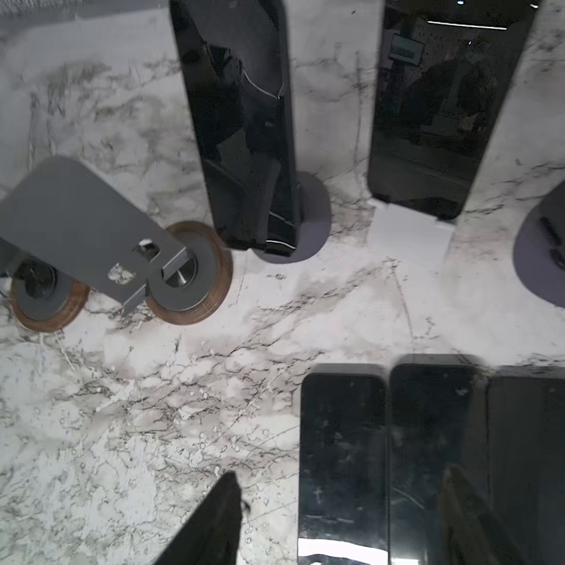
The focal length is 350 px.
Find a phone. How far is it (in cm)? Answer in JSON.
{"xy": [343, 402], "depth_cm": 27.8}
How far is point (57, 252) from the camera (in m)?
0.232
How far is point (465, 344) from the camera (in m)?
0.274
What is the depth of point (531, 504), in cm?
24.4
